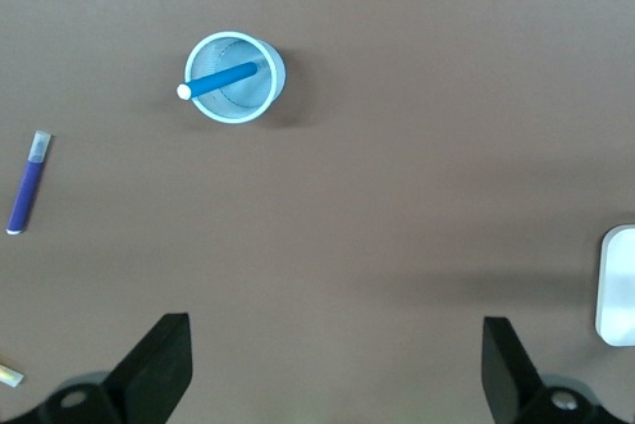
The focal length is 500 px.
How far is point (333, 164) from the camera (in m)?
0.614
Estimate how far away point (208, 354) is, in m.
0.653
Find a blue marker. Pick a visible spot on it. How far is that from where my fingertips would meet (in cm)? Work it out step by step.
Where the fingertips would meet: at (343, 328), depth ≈ 16.4 cm
Blue marker: at (21, 210), depth ≈ 59.2 cm
Ahead = object depth − fingertip depth = 59.2 − 16.4 = 42.8 cm
Right of the fingertips ≈ -41.7 cm
Down from the fingertips ≈ 1.6 cm
Straight-line distance = √(ahead² + right² + down²) = √(42.8² + (-41.7)² + 1.6²) = 59.8 cm
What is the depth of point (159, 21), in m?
0.569
